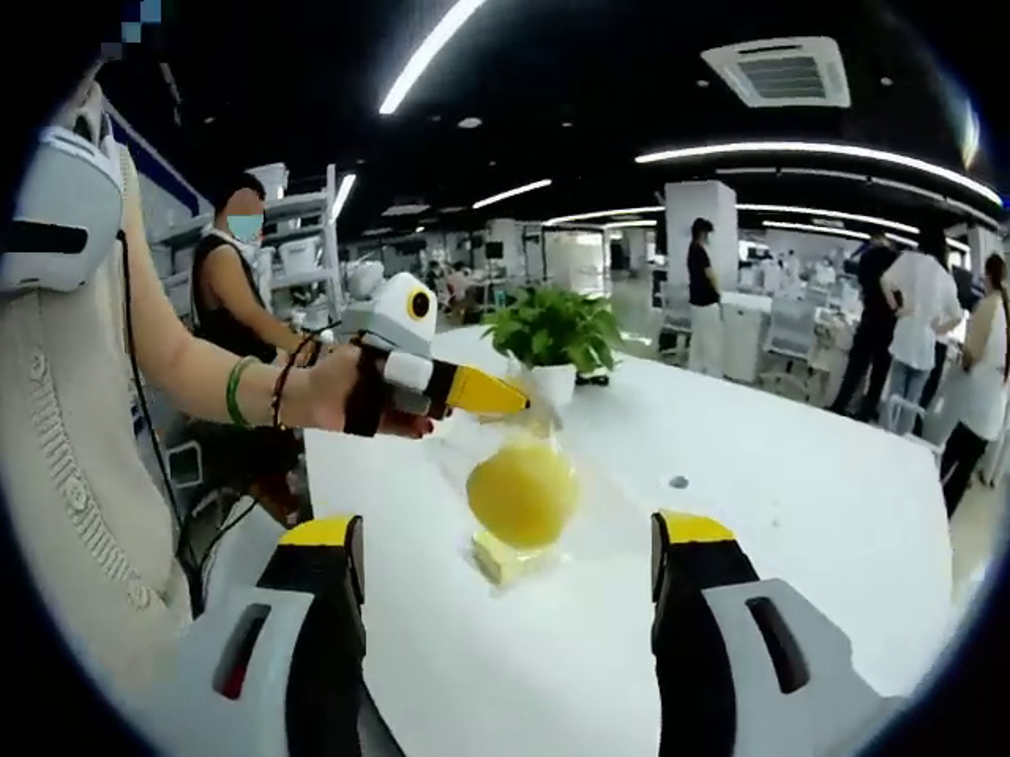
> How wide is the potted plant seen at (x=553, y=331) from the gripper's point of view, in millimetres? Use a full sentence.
The real-world width of the potted plant seen at (x=553, y=331) is close to 287 millimetres.
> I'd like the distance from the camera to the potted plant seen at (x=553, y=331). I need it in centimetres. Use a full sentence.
The range from the camera to the potted plant seen at (x=553, y=331) is 81.9 centimetres.
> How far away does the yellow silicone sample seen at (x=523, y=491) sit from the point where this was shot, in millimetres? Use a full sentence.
The depth of the yellow silicone sample seen at (x=523, y=491) is 201 millimetres.
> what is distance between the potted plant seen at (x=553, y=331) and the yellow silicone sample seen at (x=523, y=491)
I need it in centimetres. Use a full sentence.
The potted plant seen at (x=553, y=331) and the yellow silicone sample seen at (x=523, y=491) sit about 65.2 centimetres from each other.
